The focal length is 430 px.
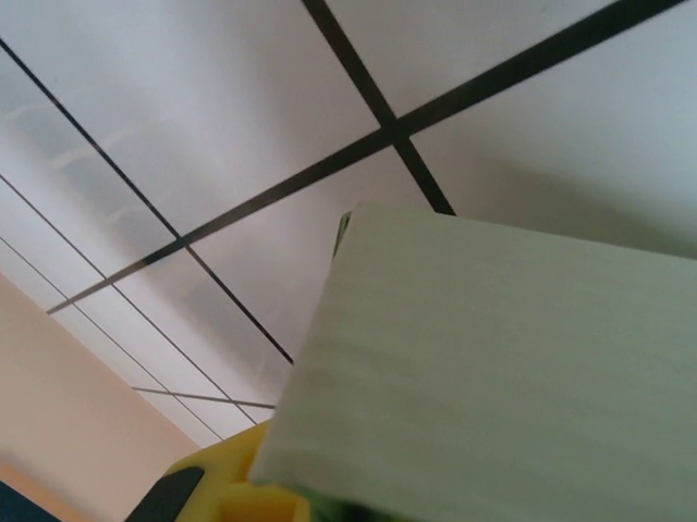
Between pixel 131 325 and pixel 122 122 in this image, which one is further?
pixel 131 325

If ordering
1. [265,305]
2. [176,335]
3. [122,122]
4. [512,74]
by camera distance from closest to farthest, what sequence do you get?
1. [512,74]
2. [122,122]
3. [265,305]
4. [176,335]

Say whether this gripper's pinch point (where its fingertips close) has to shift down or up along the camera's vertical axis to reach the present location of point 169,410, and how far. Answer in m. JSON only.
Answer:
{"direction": "down", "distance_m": 0.099}

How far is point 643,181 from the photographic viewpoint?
0.064m

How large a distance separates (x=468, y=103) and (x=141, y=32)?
0.075 meters

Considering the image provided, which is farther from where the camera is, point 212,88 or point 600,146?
point 212,88

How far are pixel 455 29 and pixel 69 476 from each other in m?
0.484

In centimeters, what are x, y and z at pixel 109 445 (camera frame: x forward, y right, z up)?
(41.5, -23.1, -17.7)

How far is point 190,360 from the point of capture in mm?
248

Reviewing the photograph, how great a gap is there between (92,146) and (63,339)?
335 millimetres

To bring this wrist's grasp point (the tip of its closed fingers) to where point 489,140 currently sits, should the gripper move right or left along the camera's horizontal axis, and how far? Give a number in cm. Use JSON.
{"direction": "right", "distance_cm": 2.3}

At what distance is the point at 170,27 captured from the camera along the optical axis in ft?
0.294

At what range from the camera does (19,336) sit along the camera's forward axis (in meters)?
0.381

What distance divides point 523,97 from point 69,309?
1.132 feet

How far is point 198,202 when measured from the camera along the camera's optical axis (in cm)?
13.0

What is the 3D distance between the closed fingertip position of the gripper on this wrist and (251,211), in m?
0.062

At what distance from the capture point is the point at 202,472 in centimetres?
6.3

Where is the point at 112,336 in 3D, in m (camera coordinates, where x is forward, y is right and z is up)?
(0.304, -0.166, -0.052)

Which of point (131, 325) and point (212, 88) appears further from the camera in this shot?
point (131, 325)

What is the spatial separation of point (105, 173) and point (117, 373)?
0.305 meters

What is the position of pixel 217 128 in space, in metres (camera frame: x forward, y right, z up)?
(0.103, -0.031, 0.032)

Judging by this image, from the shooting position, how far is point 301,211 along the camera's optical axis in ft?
0.356

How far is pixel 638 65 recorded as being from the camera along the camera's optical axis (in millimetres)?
55

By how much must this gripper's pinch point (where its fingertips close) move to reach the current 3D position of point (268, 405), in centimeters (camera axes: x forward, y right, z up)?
(13.4, -4.3, -4.1)

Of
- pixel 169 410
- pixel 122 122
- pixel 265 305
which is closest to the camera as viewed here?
pixel 122 122

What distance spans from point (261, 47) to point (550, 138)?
0.055 metres

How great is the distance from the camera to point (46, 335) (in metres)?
0.392
